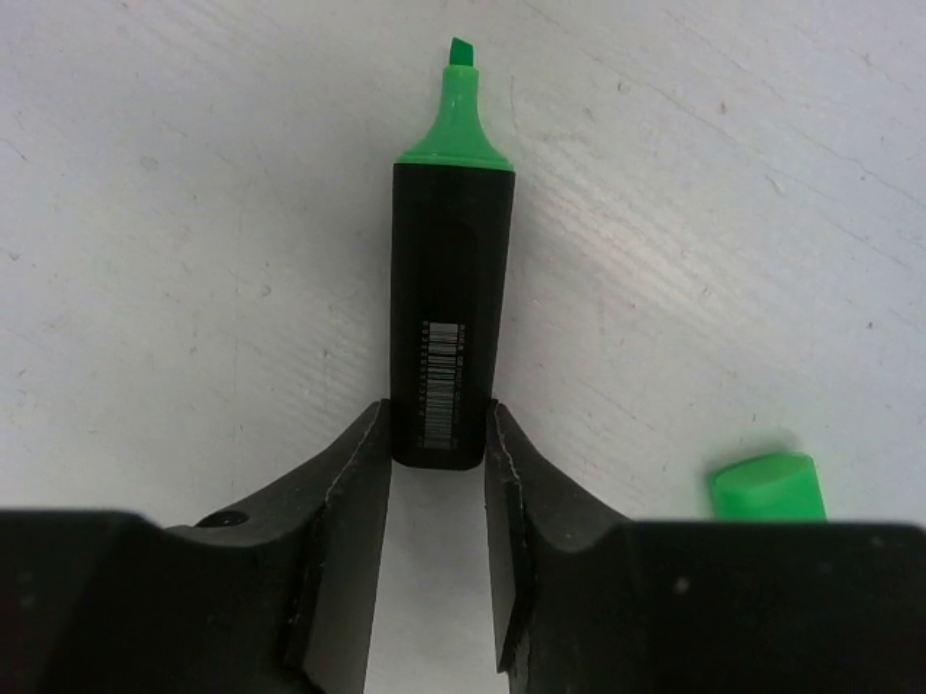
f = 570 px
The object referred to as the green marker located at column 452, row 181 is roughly 10.1 cm long.
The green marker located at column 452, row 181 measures 2.6 cm across.
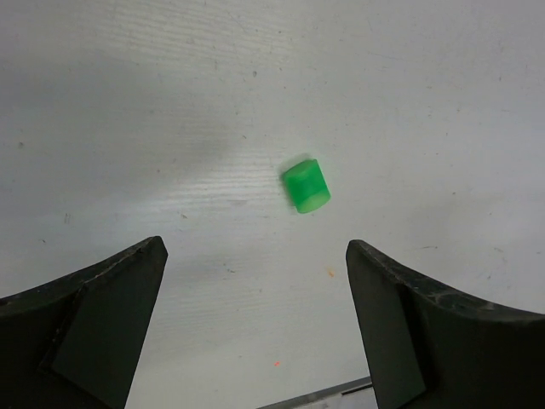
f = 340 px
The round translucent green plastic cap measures 2.6 cm across.
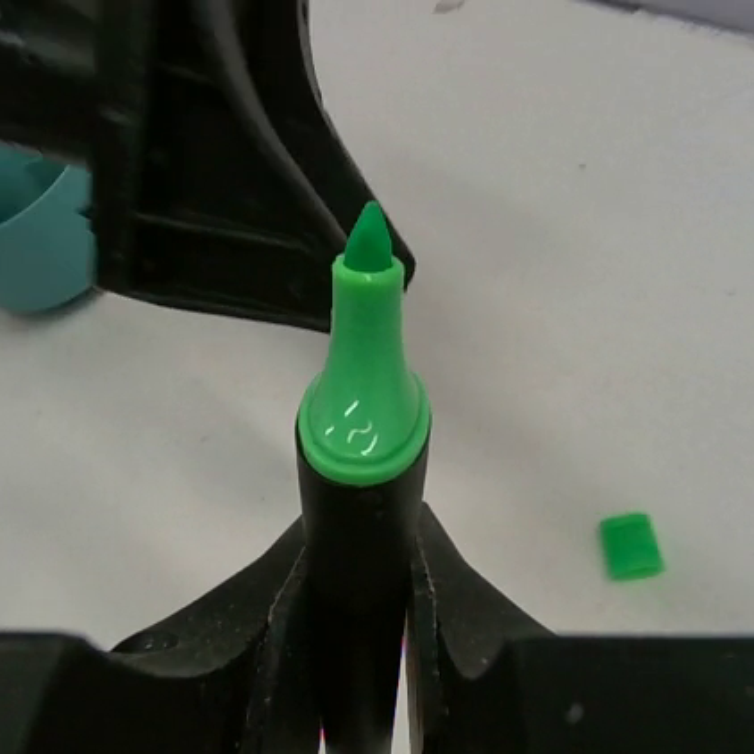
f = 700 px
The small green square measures 2.5 cm across.
